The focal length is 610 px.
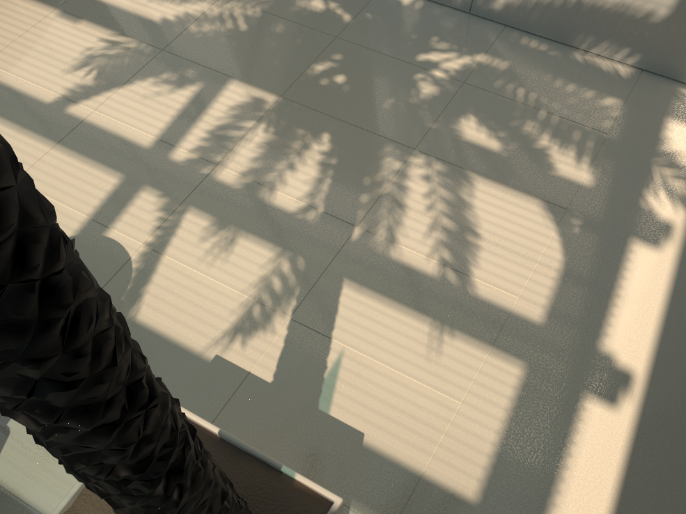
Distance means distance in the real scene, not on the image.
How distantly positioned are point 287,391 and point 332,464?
506mm

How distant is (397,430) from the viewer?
3.19 metres

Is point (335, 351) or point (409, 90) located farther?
point (409, 90)

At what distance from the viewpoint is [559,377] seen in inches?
133

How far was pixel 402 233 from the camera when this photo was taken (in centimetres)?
405

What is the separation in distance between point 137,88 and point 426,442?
354 cm

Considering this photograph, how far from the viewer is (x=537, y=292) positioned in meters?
3.75

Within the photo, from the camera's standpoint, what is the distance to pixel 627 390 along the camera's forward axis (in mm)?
3327

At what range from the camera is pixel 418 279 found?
3.82 metres

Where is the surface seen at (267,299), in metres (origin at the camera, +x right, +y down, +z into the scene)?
(-0.47, 0.26, 3.75)

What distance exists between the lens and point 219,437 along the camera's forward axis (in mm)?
2553

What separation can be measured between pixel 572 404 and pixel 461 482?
2.60 ft

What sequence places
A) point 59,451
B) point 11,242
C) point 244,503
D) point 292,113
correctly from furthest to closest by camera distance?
point 292,113 → point 244,503 → point 59,451 → point 11,242

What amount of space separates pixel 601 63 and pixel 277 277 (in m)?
3.16

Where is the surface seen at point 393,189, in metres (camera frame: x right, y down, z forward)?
(0.35, -0.45, 4.30)

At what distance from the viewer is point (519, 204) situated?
4198 millimetres

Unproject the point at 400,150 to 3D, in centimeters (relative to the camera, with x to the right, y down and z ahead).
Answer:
(41, -73, 452)

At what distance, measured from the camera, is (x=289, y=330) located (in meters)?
3.60

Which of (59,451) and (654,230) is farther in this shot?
(654,230)

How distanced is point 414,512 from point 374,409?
0.61 metres

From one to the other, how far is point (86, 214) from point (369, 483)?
263 cm

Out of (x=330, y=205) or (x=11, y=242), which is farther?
(x=330, y=205)

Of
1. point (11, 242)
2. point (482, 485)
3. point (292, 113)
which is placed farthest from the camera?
point (292, 113)
